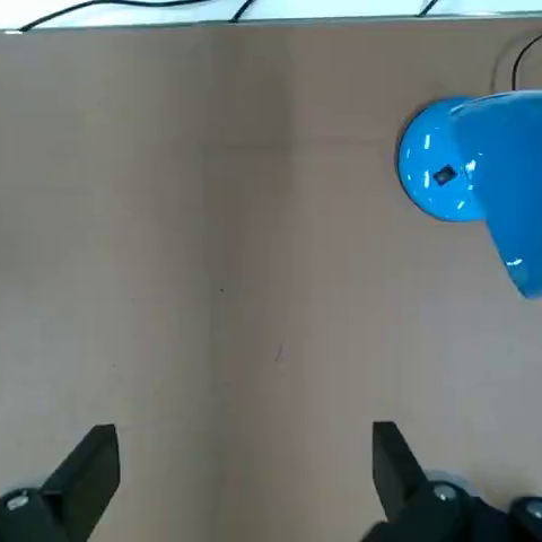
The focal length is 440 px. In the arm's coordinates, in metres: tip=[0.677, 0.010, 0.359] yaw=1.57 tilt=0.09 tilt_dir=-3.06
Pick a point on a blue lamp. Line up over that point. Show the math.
Blue lamp: at (532, 163)
Where the gripper would land: (269, 312)
Offset right in the picture ≈ 0.121 m
Offset up in the picture ≈ 0.100 m
Picture right, in the arm's axes = (cos(yaw), sin(yaw)) = (cos(1.57), sin(1.57)) = (0.001, 1.000)
Picture up, in the arm's axes = (-sin(yaw), cos(yaw)) = (-1.000, 0.001)
Move = offset right × picture right + offset up × picture up = 0.121 × (0.001, 1.000) + 0.100 × (-1.000, 0.001) = (-0.100, 0.121) m
New position = tip + move = (0.677, 0.010) + (-0.100, 0.121) = (0.577, 0.131) m
Length of the move = √((-0.100)² + 0.121²) = 0.157 m
Lined up before the move (within 0.02 m)? 0.157 ≥ 0.02, so no
